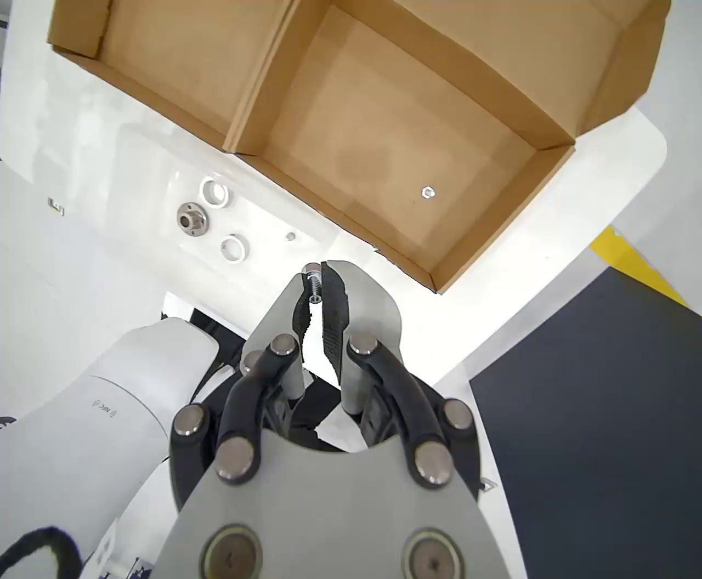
### Give me the depth of the spot at pixel x=249, y=59.
33.2 cm

### Which is nearer to us in this shot, the spot at pixel x=72, y=79 or the spot at pixel x=68, y=18?
The spot at pixel x=68, y=18

### Is the spot at pixel x=117, y=303 located more distant from the camera compared to the spot at pixel x=569, y=466? Answer yes or no.
Yes

### what is distance of the spot at pixel x=453, y=220 to the camera
35.0 cm

